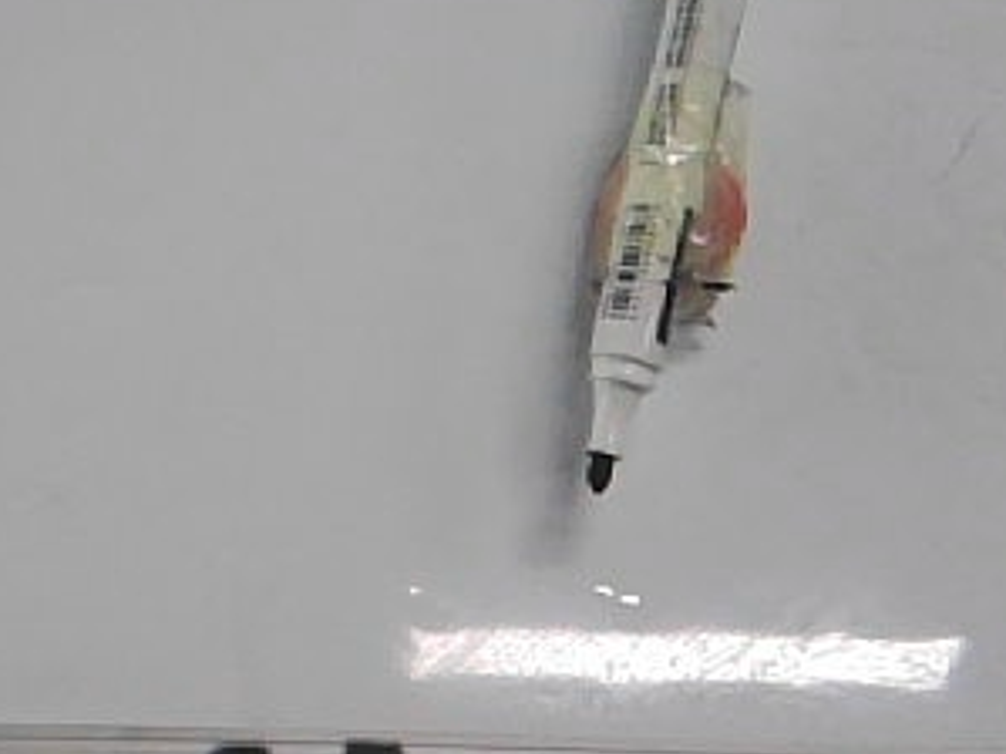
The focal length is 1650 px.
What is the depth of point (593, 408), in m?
0.323
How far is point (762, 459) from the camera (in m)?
0.339
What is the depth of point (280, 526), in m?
0.335
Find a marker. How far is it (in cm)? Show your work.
Position in the image: (674, 166)
Edge pixels: (626, 158), (719, 170)
Size in pixels = √((719 - 626)² + (170 - 158)²) = 94 px
Actual size ≈ 1.8 cm
Distance from the camera = focal length · actual size / size in pixels = 1650 · 1.8 / 94 = 31.6 cm
